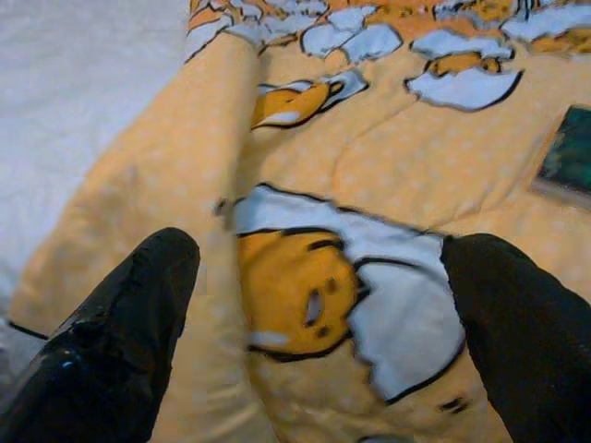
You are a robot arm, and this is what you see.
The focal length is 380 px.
What's the distance from my viewpoint to point [481, 262], in cm? No need to be exact. 9
Any idea how far point [45, 122] is from point [470, 283], in cm? No need to be exact. 58
What's the depth of point [470, 283] in this frame, in cm? No need to be exact. 9
How much distance lies between point [411, 53] and point [183, 102], point to point, in cm? No need to be exact. 35
what is distance of point [189, 421] to the camera
Answer in cm. No need to be exact. 29
Need depth of point [411, 53] from the camera. Answer in cm. No need to be exact. 54
Distance of point [413, 425] from the lens, in cm? No need to be exact. 31
